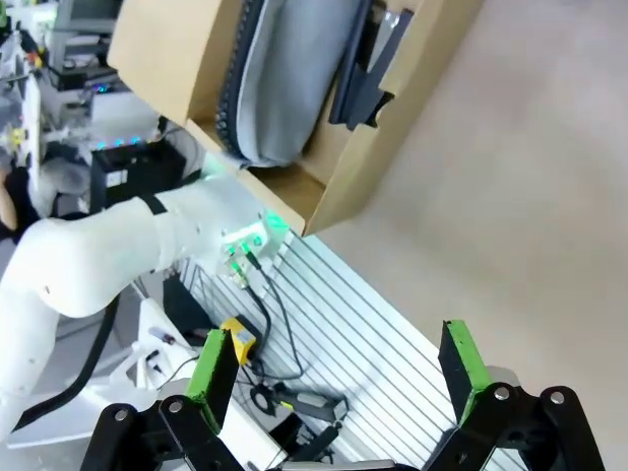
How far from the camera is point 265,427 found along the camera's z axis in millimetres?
747

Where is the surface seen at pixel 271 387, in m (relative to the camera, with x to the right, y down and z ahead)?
(-0.092, 0.330, 0.760)

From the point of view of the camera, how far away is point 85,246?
1.272ft

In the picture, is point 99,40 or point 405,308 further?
point 99,40

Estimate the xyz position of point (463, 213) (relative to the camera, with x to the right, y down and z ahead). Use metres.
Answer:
(0.125, -0.019, 0.294)

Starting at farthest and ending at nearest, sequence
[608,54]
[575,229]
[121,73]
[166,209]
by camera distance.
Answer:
[166,209] → [121,73] → [575,229] → [608,54]

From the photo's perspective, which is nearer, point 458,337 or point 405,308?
point 458,337

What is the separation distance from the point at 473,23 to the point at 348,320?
0.47m

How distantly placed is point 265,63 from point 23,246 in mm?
386

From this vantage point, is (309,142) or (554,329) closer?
(554,329)

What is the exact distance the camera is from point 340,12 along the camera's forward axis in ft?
0.87

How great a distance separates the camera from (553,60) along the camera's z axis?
21.2cm

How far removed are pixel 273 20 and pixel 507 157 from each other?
0.678 feet

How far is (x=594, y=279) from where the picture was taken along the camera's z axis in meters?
0.23

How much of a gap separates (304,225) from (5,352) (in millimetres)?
401

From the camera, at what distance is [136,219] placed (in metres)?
0.47

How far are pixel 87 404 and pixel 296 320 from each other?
488 millimetres

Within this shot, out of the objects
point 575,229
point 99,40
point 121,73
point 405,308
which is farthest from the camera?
point 99,40

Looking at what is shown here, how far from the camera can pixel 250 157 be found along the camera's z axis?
0.983 ft

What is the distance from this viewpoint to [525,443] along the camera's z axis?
8.0 cm

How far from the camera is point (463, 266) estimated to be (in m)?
0.31

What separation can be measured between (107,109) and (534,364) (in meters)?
2.18

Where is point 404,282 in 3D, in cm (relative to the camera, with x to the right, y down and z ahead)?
(8.7, 4.5, 34.9)
